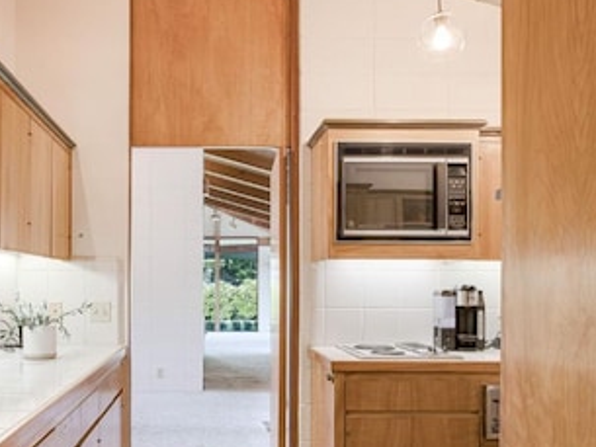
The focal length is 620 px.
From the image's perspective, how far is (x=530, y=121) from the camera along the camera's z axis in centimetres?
110

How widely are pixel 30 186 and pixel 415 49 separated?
2279 mm

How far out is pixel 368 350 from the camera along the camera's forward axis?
10.8ft

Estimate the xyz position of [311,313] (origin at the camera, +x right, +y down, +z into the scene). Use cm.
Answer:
(7, 52, 353)

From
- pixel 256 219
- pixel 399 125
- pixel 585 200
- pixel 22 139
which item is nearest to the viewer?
pixel 585 200

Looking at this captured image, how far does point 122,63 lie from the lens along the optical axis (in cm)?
352

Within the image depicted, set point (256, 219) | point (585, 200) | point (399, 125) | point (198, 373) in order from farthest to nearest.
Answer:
point (256, 219), point (198, 373), point (399, 125), point (585, 200)

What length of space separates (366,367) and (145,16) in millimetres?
2325

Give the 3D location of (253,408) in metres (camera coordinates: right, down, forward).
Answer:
(-0.45, 1.84, 5.92)

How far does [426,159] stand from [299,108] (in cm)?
79

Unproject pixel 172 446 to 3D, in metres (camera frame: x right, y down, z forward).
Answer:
(-0.95, 1.71, 4.46)

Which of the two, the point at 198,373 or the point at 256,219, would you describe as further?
the point at 256,219

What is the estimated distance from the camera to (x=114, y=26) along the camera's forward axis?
3.54 m

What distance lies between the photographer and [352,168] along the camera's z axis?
3.28 metres

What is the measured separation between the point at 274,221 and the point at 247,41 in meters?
1.05

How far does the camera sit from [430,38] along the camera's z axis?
3.04 metres

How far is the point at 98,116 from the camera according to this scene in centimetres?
348

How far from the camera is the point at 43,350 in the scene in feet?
8.72

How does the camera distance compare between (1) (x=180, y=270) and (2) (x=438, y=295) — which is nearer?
(2) (x=438, y=295)

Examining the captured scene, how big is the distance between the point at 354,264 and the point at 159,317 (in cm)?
388

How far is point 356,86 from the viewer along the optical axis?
12.1ft

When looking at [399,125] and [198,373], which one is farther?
[198,373]

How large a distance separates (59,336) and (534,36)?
9.71 feet
